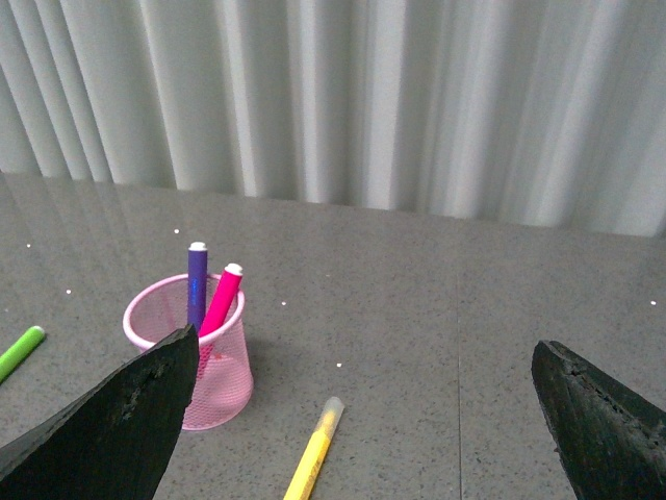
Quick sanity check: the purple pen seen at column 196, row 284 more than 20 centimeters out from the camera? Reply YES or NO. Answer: YES
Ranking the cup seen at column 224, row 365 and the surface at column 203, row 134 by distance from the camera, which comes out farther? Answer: surface at column 203, row 134
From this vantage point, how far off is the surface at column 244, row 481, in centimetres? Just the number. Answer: 29.5
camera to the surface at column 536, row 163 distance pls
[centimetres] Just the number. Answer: 60.8
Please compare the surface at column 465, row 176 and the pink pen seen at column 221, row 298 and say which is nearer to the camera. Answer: pink pen seen at column 221, row 298
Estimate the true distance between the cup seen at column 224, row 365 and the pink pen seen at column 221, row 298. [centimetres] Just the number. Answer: 5.0
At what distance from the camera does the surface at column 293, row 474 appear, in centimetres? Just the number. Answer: 30.0
